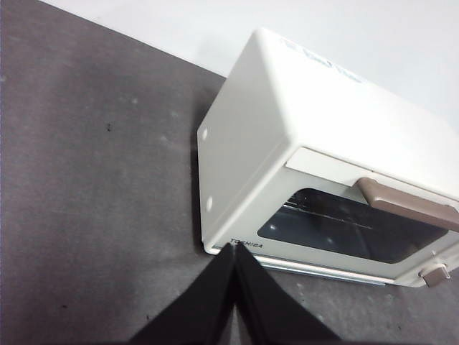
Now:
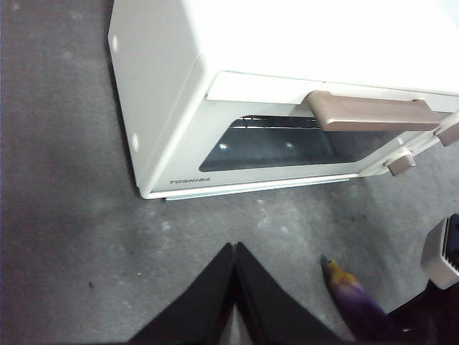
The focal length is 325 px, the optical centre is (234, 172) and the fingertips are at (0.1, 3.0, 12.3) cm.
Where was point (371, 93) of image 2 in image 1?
[409, 190]
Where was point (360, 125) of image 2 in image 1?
[401, 209]
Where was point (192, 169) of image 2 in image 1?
[252, 231]
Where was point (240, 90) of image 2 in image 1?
[310, 164]
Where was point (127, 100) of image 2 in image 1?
[205, 174]
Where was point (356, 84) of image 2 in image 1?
[397, 179]
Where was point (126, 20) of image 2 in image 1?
[221, 117]
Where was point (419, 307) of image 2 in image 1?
out of view
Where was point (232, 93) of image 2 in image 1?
[303, 166]
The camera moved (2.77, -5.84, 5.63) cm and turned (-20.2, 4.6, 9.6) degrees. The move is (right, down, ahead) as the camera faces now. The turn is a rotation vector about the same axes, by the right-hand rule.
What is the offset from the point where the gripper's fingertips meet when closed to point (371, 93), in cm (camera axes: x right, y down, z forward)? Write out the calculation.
In image 1: (409, 190)
Lens distortion: small
Corrected for the turn = (409, 190) rotated by (20.2, -4.6, -9.6) degrees = (376, 46)
Parallax in y = 46 - 93 = -47 px
Pixels from centre = 46 - 172 = -126 px
Depth = (focal length * move down - pixels from centre * move ahead) / parallax = (325 * (-5.84) - (-126) * 5.63) / (-47) = (-1898 - (-709.38)) / (-47) = -1188.62 / (-47) = 25.3 cm
Right of the camera = (x - centre x) * depth / focal length = (371 - 234) * 25.3 / 325 = 10.7 cm
Down from the camera = (y - centre y) * depth / focal length = (93 - 172) * 25.3 / 325 = -6.1 cm
From the fingertips = (right, down, depth) - fingertips = (10.7, -6.1, 25.3) - (0.1, 3.0, 12.3) = (10.6, -9.1, 13.0) cm
Between the fingers? no
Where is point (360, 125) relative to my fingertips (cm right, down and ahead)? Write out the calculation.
In image 1: (401, 209)
Lens distortion: small
Corrected for the turn = (401, 209) rotated by (20.2, -4.6, -9.6) degrees = (369, 67)
Parallax in y = 67 - 125 = -58 px
Pixels from centre = 67 - 172 = -105 px
Depth = (focal length * move down - pixels from centre * move ahead) / parallax = (325 * (-5.84) - (-105) * 5.63) / (-58) = (-1898 - (-591.15)) / (-58) = -1306.85 / (-58) = 22.5 cm
Right of the camera = (x - centre x) * depth / focal length = (360 - 234) * 22.5 / 325 = 8.7 cm
Down from the camera = (y - centre y) * depth / focal length = (125 - 172) * 22.5 / 325 = -3.3 cm
From the fingertips = (right, down, depth) - fingertips = (8.7, -3.3, 22.5) - (0.1, 3.0, 12.3) = (8.6, -6.3, 10.2) cm
Between the fingers? no
